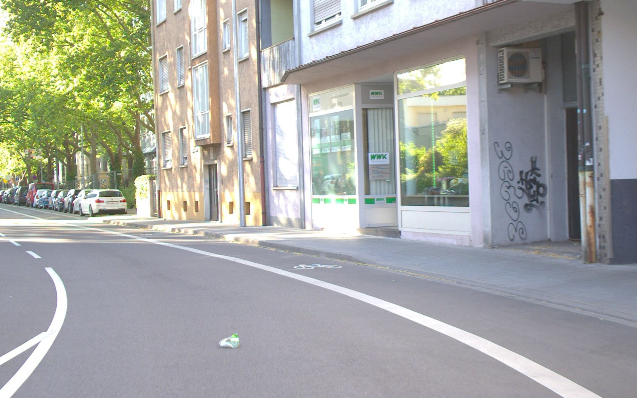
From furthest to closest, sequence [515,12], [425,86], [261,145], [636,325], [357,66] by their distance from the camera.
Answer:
[261,145]
[357,66]
[425,86]
[515,12]
[636,325]

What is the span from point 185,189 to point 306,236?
66.7 ft

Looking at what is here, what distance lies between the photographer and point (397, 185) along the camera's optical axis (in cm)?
2578

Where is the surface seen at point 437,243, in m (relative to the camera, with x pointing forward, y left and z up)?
(20.49, -2.19, -0.88)

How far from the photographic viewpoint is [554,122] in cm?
1972

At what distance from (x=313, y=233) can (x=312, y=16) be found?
6.54m

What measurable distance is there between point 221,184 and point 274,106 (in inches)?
298

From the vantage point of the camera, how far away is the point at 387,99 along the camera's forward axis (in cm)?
2560

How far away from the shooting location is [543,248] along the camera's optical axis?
18027mm

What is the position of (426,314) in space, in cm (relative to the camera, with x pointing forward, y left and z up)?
(1185, -115, -123)

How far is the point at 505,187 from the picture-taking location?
19.5 meters

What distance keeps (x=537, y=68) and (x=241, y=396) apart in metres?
12.9

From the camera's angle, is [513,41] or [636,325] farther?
[513,41]

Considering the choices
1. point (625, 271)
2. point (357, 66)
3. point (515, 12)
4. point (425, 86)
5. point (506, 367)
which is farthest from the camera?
point (357, 66)

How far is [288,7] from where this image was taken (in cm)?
3236

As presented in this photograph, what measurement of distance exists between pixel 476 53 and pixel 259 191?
14.7 m

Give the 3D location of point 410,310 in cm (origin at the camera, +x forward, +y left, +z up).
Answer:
(1215, -101, -122)

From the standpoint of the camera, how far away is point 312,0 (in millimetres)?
28866

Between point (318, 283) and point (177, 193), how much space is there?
101ft

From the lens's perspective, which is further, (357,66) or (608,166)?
(357,66)

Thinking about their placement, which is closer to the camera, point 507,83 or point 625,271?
point 625,271

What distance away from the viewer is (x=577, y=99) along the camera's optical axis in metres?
19.7

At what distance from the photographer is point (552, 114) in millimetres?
19714
